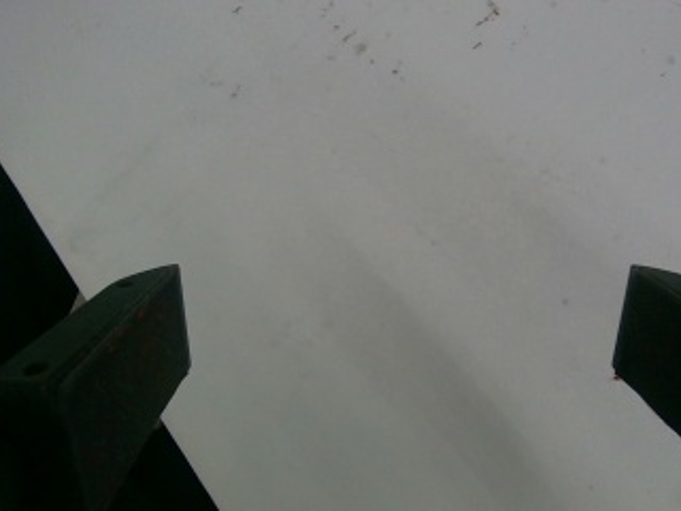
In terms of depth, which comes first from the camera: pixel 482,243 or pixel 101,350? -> Pixel 101,350, it seems.
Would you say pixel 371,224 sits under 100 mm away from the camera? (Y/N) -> N.
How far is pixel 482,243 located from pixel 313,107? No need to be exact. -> Best guess: 106 mm.
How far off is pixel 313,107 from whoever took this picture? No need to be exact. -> 229 mm or so.
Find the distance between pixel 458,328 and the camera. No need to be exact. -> It's roughly 189 mm from the lens.
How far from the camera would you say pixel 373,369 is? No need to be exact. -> Estimated at 191 mm.
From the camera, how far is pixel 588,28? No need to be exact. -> The camera is 211 mm from pixel 588,28.
